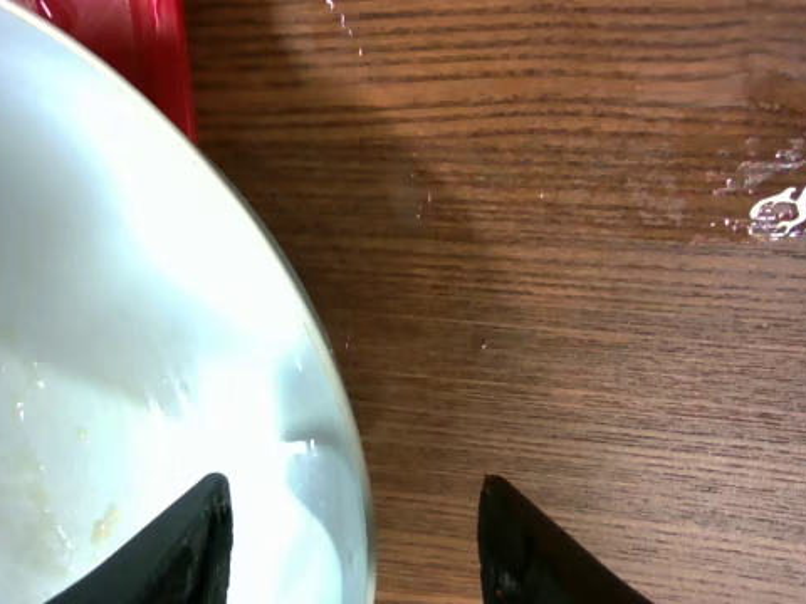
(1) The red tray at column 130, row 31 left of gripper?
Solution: yes
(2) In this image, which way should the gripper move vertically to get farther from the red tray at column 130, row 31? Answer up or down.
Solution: down
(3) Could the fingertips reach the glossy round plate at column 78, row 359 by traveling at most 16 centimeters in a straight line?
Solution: yes
